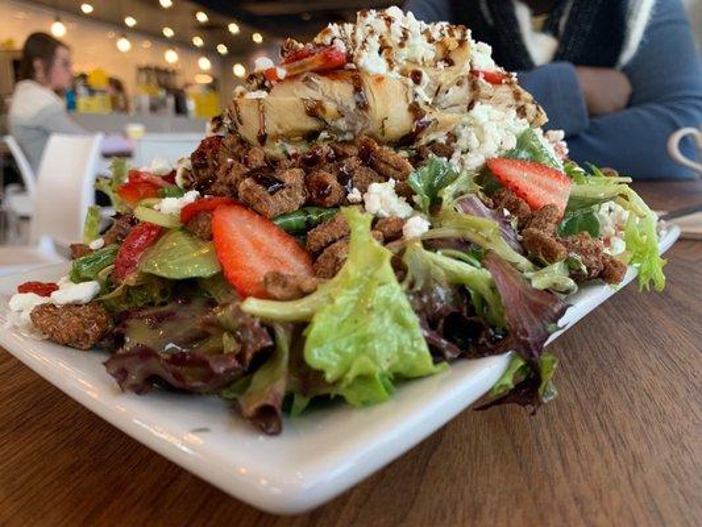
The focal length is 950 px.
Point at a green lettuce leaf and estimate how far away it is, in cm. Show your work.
Pixel: (357, 322)
Edge pixels: (344, 211), (386, 398)
Apparent size = √((386 - 344)² + (398 - 211)²) = 192 px
Actual size ≈ 6.1 cm
Distance = focal length × actual size / apparent size = 950 × 6.1 / 192 = 30.2 cm
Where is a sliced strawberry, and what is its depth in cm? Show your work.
Pixel: (254, 249)
Edge pixels: (212, 223), (307, 276)
Apparent size = √((307 - 212)² + (276 - 223)²) = 109 px
Actual size ≈ 4.0 cm
Distance = focal length × actual size / apparent size = 950 × 4.0 / 109 = 34.9 cm
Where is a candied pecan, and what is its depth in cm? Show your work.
Pixel: (73, 323)
Edge pixels: (32, 319), (111, 327)
Apparent size = √((111 - 32)² + (327 - 319)²) = 79 px
Actual size ≈ 2.9 cm
Distance = focal length × actual size / apparent size = 950 × 2.9 / 79 = 34.9 cm
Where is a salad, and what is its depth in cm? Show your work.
Pixel: (347, 235)
Edge pixels: (15, 308), (621, 177)
Apparent size = √((621 - 15)² + (308 - 177)²) = 620 px
Actual size ≈ 24.6 cm
Distance = focal length × actual size / apparent size = 950 × 24.6 / 620 = 37.7 cm
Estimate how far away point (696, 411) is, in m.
0.33
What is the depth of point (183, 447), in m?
0.27
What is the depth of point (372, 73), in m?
0.42
